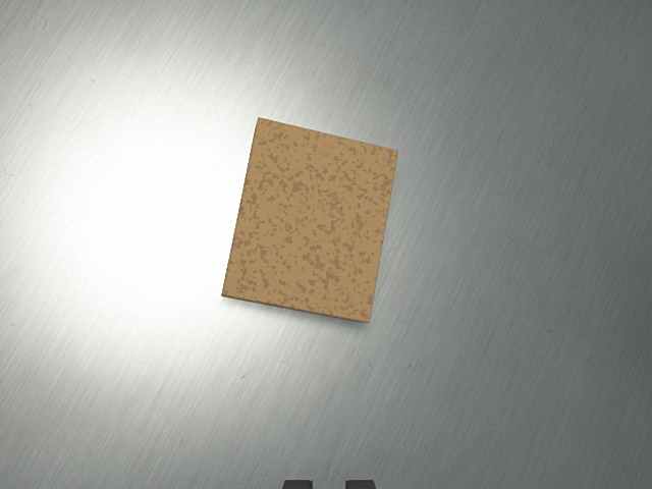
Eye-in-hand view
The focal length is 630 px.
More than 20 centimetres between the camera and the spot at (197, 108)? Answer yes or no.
yes
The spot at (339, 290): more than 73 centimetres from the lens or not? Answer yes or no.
no
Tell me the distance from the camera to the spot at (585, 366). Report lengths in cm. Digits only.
49.3
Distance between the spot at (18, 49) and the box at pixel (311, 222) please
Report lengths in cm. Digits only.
23.5
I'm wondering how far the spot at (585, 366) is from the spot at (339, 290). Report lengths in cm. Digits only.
21.3
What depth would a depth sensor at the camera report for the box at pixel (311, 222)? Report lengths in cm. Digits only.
43.3
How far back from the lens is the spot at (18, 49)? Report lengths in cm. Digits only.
43.5
